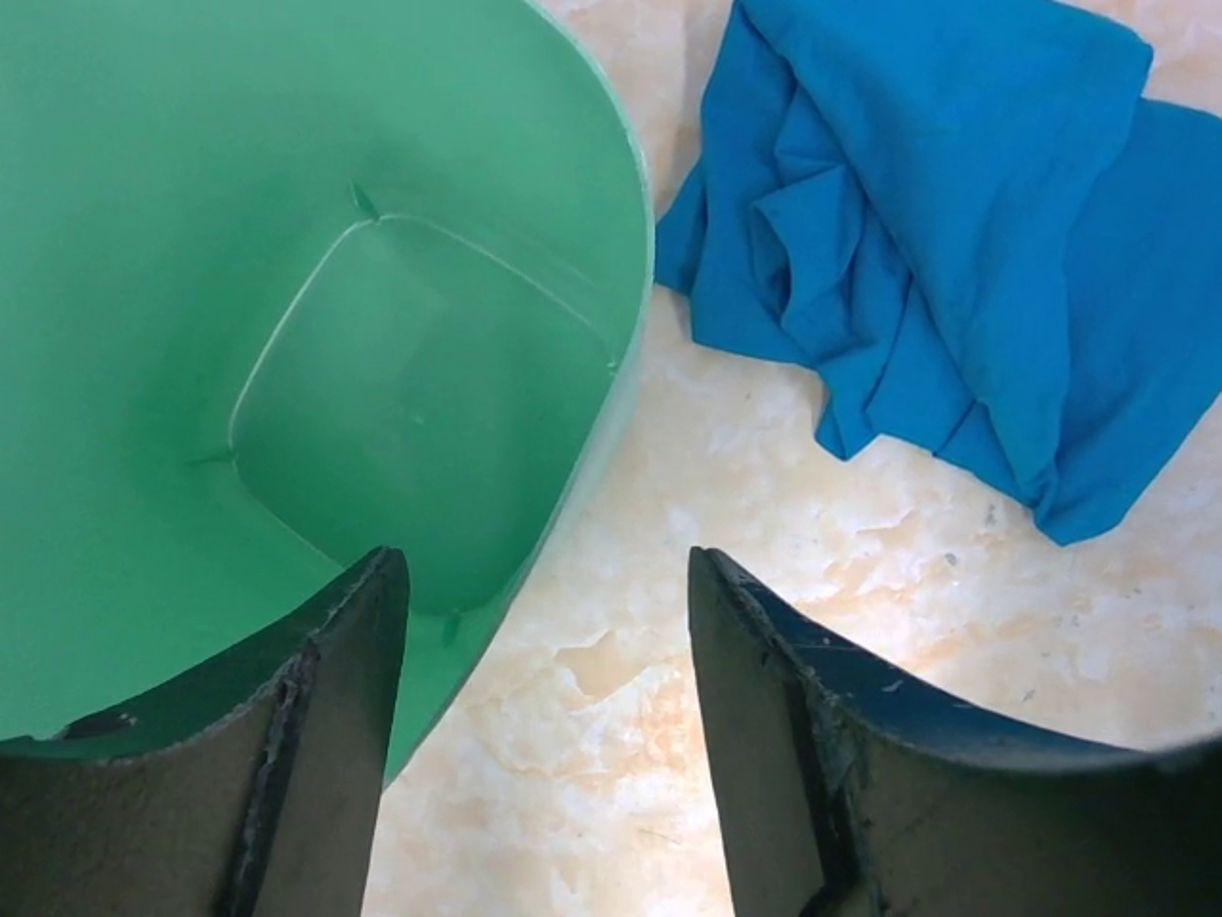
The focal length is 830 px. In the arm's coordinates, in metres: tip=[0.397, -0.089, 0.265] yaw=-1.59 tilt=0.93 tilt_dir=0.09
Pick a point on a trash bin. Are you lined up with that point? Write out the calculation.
Trash bin: at (186, 266)
Where the gripper would land if it went straight down: (623, 526)
Error right in the image ≈ -0.171 m
Error up in the image ≈ 0.106 m
Image right, in the arm's axes = (cos(yaw), sin(yaw)) = (cos(-1.59), sin(-1.59)) = (-0.019, -1.000)
Image up, in the arm's axes = (-sin(yaw), cos(yaw)) = (1.000, -0.019)
Move = error right × image right + error up × image up = -0.171 × (-0.019, -1.000) + 0.106 × (1.000, -0.019) = (0.109, 0.169) m
New position = tip + move = (0.397, -0.089) + (0.109, 0.169) = (0.506, 0.080) m
Distance to move = √(0.109² + 0.169²) = 0.201 m
Lined up (within 0.02 m)? 0.201 ≥ 0.02, so no
